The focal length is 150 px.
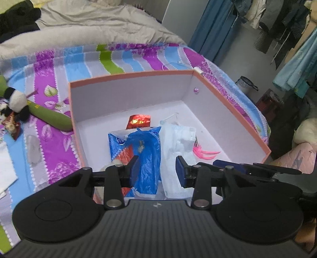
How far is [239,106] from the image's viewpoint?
1.806ft

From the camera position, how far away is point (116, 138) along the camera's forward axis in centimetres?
29.3

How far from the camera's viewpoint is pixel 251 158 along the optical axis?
0.307 meters

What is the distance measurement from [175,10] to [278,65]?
1410mm

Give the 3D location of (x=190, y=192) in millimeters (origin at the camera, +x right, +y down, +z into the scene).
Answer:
(64, 133, 272)

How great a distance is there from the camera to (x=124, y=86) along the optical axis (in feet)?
1.076

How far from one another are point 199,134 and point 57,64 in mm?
538

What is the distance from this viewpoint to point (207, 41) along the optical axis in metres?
1.941

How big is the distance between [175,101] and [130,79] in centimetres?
18.7

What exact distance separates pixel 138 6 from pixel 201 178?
2.242m

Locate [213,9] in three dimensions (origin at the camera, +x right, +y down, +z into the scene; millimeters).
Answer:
(833, -1758, 1631)

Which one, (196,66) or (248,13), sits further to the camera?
(248,13)

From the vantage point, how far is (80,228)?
0.039 metres

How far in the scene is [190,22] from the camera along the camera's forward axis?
5.880ft

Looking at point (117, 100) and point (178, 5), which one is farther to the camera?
point (178, 5)

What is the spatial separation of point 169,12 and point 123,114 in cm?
179.4

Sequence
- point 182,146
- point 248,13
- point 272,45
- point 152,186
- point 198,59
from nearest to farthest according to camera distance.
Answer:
point 152,186
point 182,146
point 198,59
point 248,13
point 272,45

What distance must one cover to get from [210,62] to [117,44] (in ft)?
1.481

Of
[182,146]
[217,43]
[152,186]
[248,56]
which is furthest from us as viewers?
[217,43]

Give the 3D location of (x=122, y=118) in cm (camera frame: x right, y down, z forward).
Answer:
(-9.1, -1.6, 37.3)

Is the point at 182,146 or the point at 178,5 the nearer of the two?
the point at 182,146

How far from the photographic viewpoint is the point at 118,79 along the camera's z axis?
30.3 centimetres

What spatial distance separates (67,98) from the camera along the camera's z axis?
35.6 cm
